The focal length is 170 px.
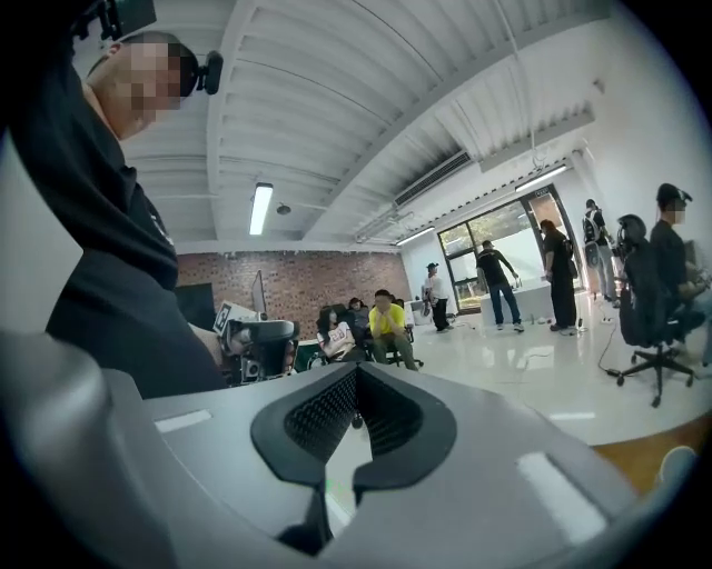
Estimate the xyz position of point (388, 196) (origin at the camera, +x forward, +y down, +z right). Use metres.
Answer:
(2.932, -1.561, 0.583)

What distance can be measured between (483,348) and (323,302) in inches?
121.73

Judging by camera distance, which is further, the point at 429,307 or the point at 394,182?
the point at 429,307

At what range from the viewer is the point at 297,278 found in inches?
132.77

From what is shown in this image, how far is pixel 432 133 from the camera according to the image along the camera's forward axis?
162.0 centimetres

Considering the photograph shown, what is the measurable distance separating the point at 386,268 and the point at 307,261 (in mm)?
2478

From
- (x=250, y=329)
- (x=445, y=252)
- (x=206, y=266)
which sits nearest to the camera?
(x=250, y=329)

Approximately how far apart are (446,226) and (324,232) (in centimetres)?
348.7

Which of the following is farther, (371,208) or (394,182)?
(371,208)

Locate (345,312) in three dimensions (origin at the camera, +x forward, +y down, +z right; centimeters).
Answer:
(225.0, 45.5, -16.6)

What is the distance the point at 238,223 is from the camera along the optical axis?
2539 mm

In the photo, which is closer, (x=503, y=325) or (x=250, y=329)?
(x=250, y=329)

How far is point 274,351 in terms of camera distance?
265mm

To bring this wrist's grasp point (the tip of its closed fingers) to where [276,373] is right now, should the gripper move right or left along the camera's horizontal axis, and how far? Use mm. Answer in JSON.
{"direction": "left", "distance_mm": 140}

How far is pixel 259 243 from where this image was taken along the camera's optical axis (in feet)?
9.84

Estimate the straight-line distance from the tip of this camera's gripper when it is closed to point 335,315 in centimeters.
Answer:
201.6

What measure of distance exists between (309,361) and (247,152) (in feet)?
9.34

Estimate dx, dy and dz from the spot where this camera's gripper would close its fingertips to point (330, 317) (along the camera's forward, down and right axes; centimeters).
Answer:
(190.5, 41.1, -31.9)

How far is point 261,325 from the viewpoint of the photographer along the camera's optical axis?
0.24 m

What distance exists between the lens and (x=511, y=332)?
214.3 centimetres

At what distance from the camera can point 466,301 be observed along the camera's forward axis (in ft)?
14.25

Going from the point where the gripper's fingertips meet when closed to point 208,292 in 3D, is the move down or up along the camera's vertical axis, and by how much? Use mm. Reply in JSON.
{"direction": "down", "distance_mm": 120}

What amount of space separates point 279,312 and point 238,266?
1.16 m

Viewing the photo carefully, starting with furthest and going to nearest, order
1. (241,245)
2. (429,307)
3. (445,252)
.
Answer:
1. (445,252)
2. (429,307)
3. (241,245)

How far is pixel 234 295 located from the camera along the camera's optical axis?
8.409 ft

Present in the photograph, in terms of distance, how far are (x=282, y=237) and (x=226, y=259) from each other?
1194mm

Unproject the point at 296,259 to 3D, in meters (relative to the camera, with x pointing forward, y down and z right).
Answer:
(3.442, -0.424, -1.299)
